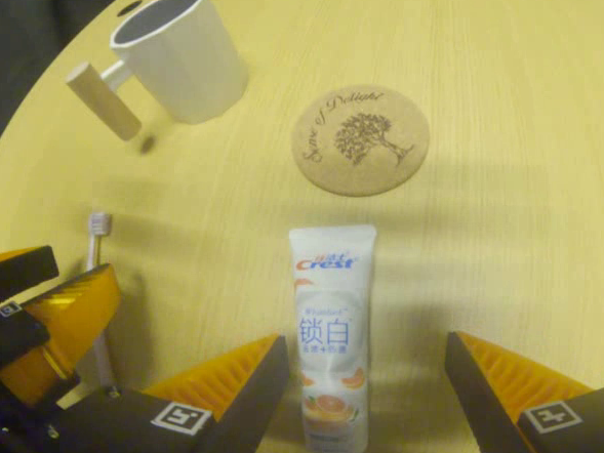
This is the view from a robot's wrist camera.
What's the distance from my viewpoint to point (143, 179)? Close to 21.9 centimetres.
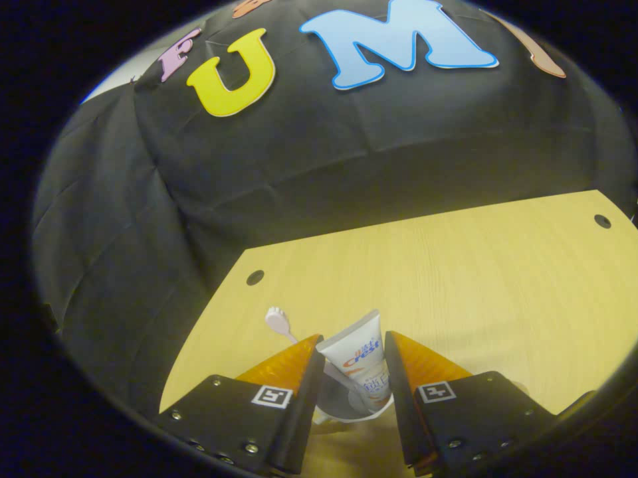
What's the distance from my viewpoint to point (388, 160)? Close to 40.0 centimetres.
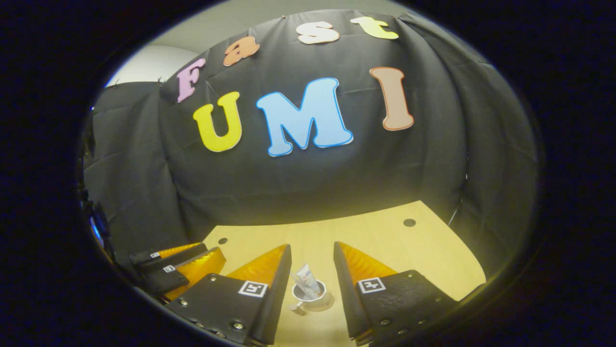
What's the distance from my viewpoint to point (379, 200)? Close to 62.7 centimetres.
